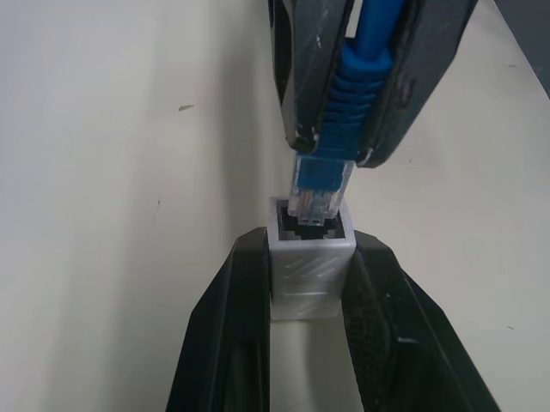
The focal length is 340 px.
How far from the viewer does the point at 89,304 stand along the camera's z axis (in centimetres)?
10.2

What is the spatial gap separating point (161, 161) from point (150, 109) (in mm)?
30

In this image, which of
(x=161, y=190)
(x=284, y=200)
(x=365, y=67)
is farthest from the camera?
(x=161, y=190)

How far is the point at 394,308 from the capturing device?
64mm

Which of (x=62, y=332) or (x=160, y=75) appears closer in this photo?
(x=62, y=332)

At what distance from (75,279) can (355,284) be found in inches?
3.40

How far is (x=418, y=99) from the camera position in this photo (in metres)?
0.057

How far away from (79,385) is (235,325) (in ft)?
0.201

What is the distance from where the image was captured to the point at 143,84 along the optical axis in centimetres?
15.4

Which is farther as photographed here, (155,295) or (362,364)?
(155,295)

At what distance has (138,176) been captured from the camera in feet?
0.418

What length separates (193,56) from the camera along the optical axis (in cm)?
16.6

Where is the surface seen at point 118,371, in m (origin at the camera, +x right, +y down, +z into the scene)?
(-0.044, 0.046, 0.093)

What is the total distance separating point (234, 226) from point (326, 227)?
0.152ft

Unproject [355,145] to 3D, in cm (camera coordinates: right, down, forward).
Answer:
(1.5, -1.1, 6.2)

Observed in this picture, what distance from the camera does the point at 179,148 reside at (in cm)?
13.6

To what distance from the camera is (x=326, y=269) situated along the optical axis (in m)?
0.082

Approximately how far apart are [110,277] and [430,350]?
93 mm

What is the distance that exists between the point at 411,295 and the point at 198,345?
41 mm

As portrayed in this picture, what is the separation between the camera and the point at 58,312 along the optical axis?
101 millimetres

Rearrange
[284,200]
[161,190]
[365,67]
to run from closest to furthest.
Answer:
[365,67] < [284,200] < [161,190]

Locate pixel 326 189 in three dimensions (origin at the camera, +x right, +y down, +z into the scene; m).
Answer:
(0.010, -0.004, 0.070)

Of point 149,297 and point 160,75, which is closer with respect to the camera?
point 149,297
